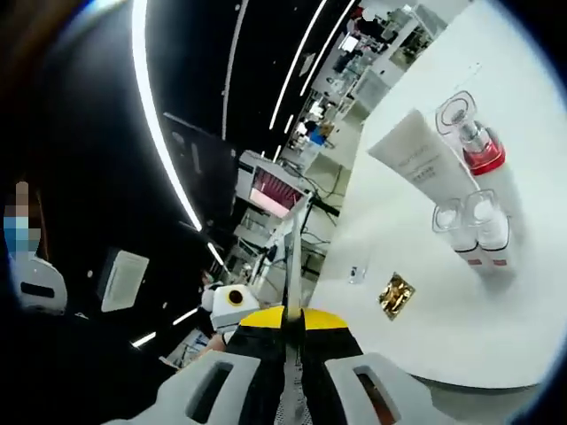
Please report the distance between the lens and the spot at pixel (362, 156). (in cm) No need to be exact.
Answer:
76 cm.
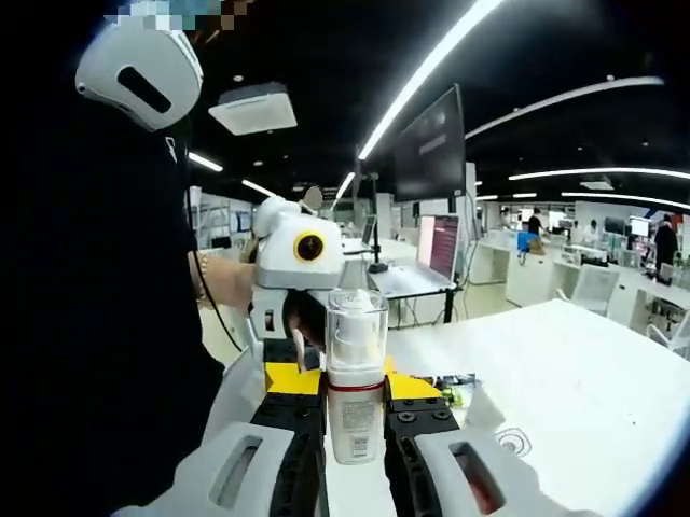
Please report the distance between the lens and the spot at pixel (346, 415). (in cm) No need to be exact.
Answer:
10 cm.
